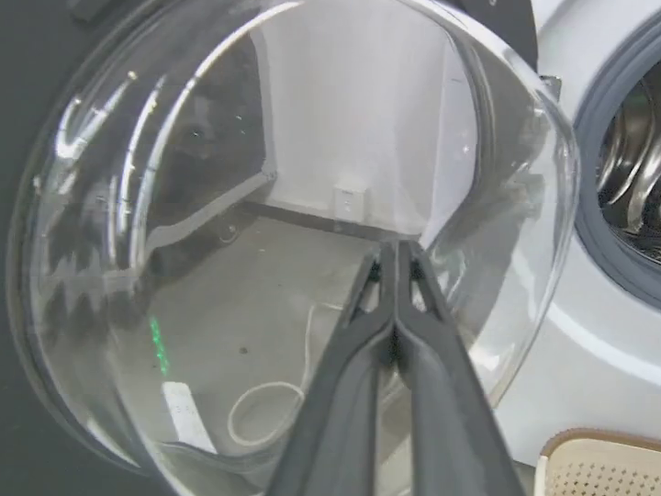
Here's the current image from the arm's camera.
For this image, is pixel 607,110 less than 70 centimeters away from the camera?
yes
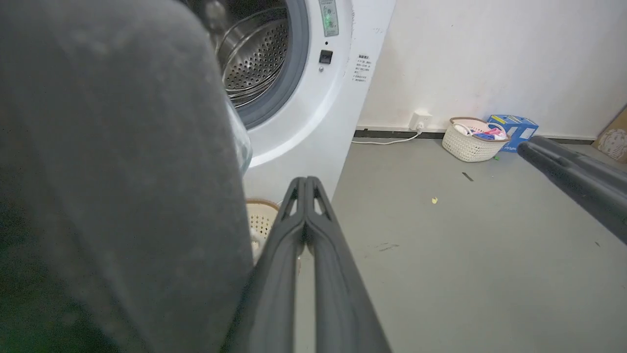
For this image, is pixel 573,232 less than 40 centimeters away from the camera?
no
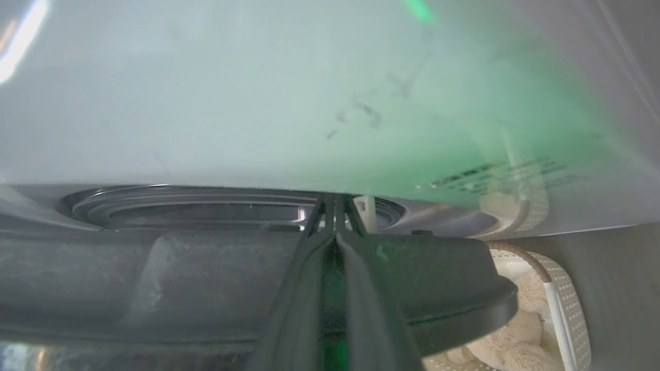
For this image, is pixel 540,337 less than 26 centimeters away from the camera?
no
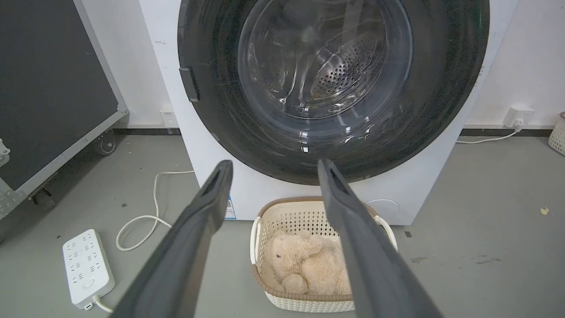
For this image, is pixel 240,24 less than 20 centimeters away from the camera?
no
